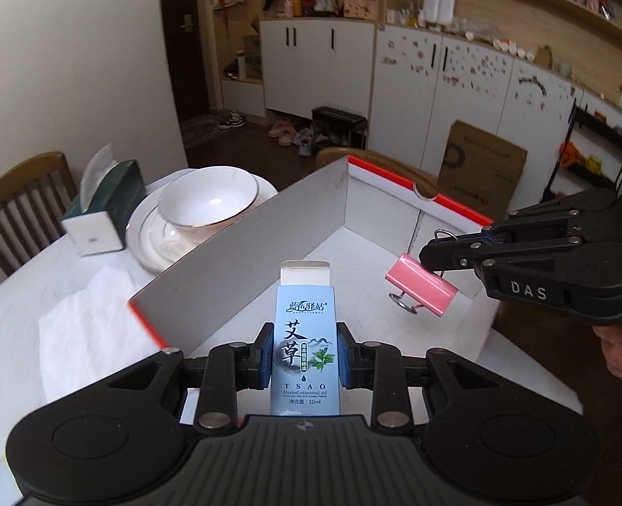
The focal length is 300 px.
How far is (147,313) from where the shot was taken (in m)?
0.213

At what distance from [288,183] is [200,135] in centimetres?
117.1

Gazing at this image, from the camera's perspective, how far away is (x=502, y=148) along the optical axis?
4.239ft

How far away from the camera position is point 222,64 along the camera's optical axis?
247.9 cm

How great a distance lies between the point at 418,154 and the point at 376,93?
1.561ft

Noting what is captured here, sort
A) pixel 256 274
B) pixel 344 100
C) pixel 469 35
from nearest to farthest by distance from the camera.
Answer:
pixel 256 274 < pixel 469 35 < pixel 344 100

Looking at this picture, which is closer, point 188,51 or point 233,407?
point 233,407

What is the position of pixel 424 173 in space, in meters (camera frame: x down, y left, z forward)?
(-0.509, -0.722, 1.808)

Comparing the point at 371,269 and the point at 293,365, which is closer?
the point at 293,365

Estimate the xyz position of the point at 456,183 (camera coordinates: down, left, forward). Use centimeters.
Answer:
(-39.0, -81.3, 153.9)

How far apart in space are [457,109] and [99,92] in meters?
1.727

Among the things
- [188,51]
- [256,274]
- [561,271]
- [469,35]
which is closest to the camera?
[561,271]

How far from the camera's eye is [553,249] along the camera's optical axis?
0.115 meters

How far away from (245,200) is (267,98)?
7.814 feet

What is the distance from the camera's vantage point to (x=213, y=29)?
2.183 meters

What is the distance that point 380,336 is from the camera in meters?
0.299

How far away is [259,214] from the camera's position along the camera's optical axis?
0.903 ft

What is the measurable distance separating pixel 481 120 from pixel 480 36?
0.505 meters

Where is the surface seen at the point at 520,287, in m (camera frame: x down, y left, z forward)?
(0.016, -0.101, 0.122)

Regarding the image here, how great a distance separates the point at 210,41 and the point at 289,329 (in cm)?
308.8

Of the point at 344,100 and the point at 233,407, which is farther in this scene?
the point at 344,100

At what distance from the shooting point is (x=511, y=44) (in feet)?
3.521

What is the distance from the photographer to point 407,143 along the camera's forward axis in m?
1.793
